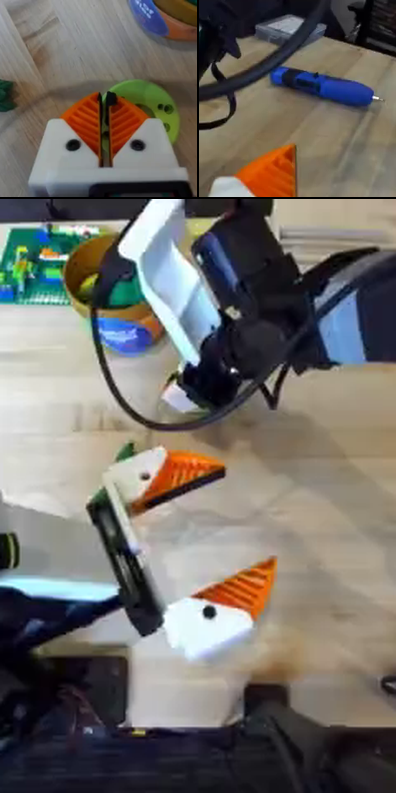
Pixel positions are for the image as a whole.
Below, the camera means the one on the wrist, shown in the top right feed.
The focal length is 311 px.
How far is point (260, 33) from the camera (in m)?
0.847
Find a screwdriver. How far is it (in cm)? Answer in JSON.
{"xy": [321, 83], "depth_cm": 59.9}
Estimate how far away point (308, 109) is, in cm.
57.4
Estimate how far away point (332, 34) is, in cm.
224.3
